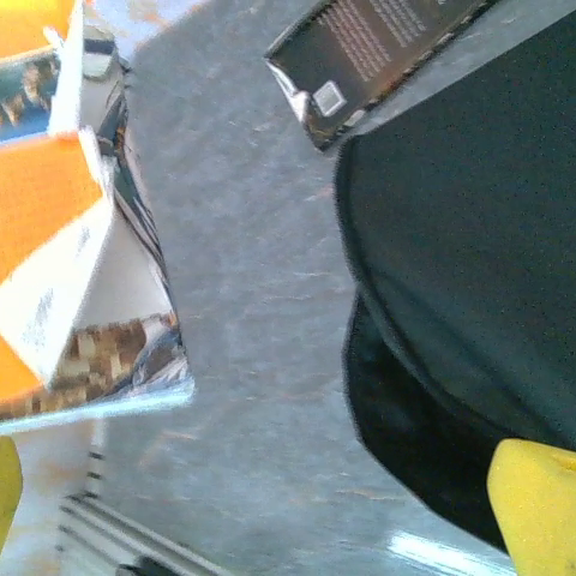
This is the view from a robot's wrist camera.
1. quick check: the barcode left or right of the tool tip
A) left B) right
B) right
2. Looking through the gripper camera, what's the vertical distance between the gripper's aim line and the barcode?
A) 4 centimetres down B) 4 centimetres up
B) 4 centimetres up
